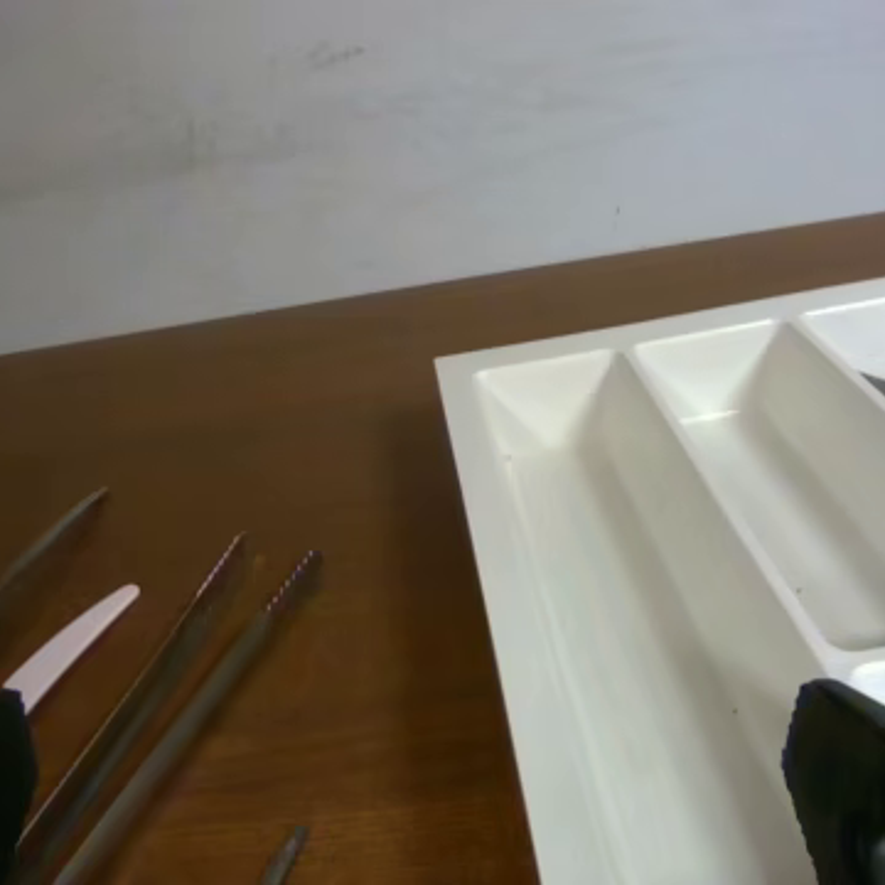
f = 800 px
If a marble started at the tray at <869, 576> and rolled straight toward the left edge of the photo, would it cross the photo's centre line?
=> Yes
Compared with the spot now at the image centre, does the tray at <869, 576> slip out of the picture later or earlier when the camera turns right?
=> Later
